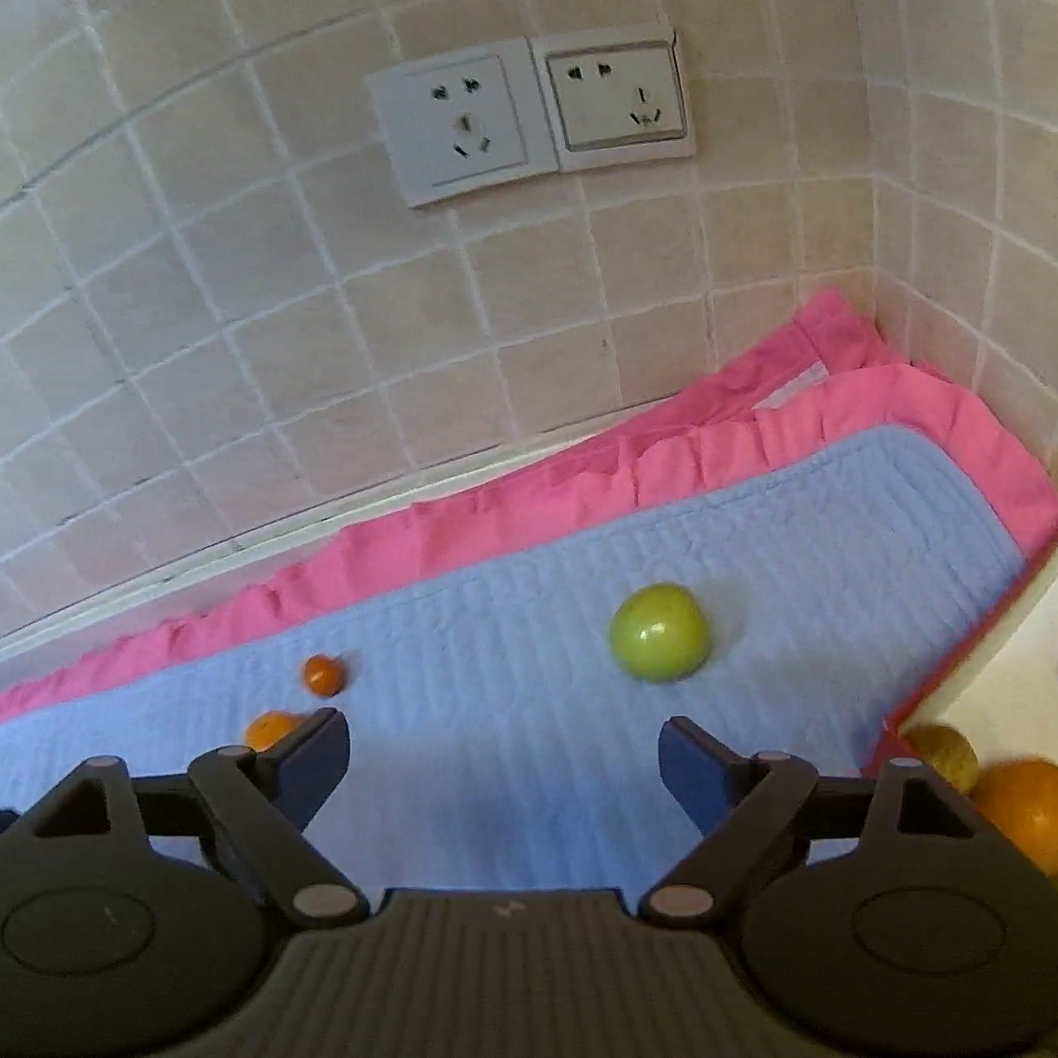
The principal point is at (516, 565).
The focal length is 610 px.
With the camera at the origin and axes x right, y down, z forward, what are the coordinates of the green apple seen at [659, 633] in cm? 7.3, 2.8, 28.8
